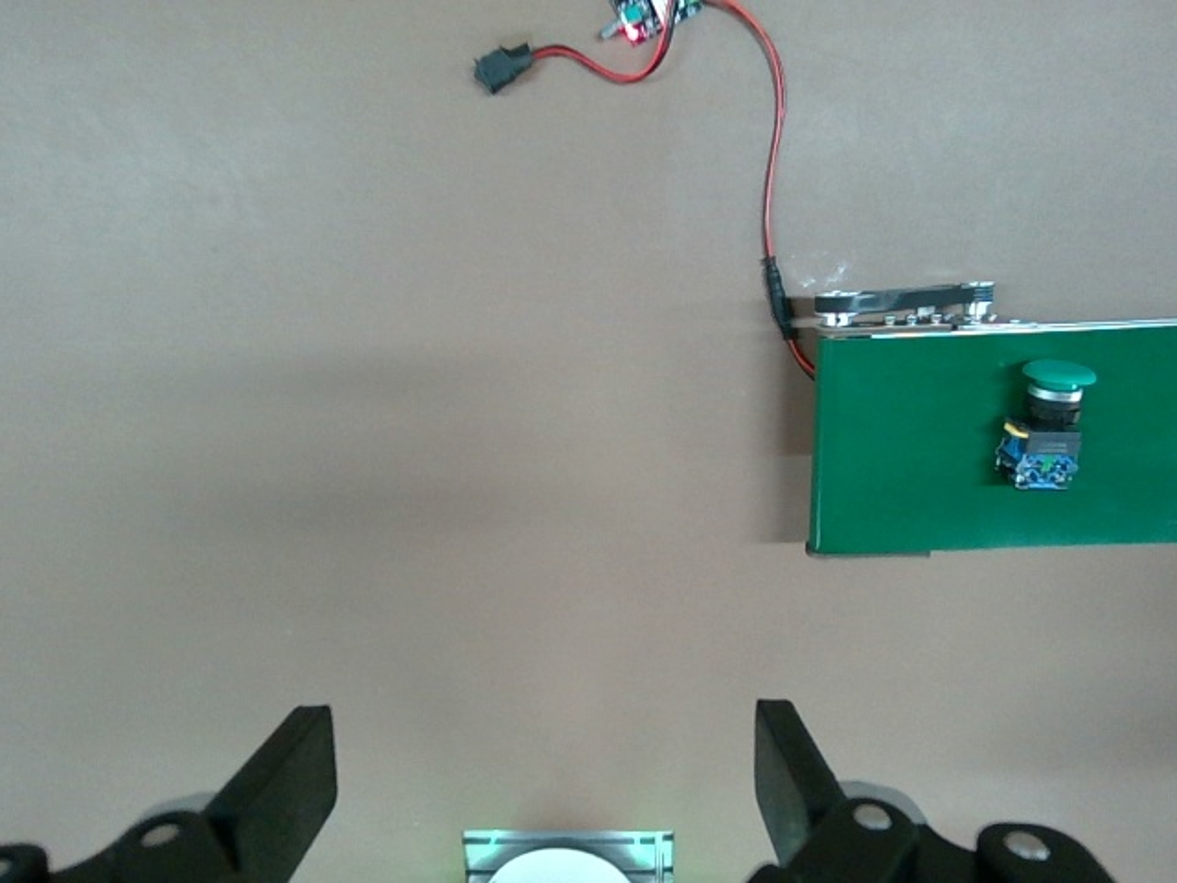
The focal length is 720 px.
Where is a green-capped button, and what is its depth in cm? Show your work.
Pixel: (1056, 376)
Endpoints: (1027, 375), (1095, 375)
Span in pixels = 1095 − 1027 = 68 px
Real span ≈ 3.9 cm
Distance from the camera = focal length × real span ÷ span in pixels = 720 × 3.9 ÷ 68 = 41.3 cm
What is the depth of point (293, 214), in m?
0.50
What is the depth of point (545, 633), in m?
0.59
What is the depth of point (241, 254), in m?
0.51
